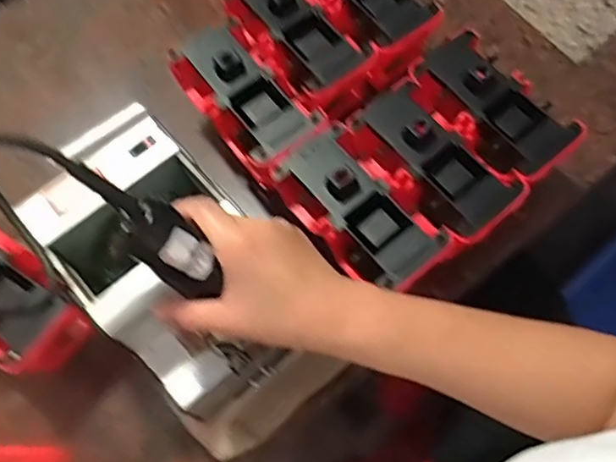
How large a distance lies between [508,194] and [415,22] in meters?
0.204

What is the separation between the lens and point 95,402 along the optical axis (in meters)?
0.507

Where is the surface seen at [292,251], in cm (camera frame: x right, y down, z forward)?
(-0.9, 1.4, 36.8)

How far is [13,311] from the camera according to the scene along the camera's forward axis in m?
0.470

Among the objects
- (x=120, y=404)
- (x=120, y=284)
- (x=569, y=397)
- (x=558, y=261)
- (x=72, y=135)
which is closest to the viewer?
(x=569, y=397)

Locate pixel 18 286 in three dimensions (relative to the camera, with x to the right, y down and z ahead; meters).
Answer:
(-0.229, 0.045, 0.479)

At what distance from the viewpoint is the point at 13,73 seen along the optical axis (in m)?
0.669

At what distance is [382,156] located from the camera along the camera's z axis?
514mm

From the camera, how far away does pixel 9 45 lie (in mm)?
687

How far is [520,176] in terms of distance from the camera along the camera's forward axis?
1.579 ft

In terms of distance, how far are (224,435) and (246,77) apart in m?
0.317

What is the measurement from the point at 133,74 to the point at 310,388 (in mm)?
399

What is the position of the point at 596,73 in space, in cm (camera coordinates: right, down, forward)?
(32.2, -17.4, 63.1)

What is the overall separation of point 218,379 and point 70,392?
0.504 ft

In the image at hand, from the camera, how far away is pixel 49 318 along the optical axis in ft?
1.549

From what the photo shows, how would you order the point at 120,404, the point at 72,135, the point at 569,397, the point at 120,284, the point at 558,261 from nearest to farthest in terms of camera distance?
the point at 569,397 < the point at 120,284 < the point at 120,404 < the point at 72,135 < the point at 558,261

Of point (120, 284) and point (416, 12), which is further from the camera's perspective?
point (416, 12)

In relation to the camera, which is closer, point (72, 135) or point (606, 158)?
point (606, 158)

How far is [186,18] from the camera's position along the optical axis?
0.691 meters

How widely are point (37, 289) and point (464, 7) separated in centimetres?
53.8

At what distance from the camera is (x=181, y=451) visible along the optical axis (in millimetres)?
497

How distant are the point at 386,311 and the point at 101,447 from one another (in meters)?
0.291

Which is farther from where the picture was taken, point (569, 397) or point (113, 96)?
point (113, 96)
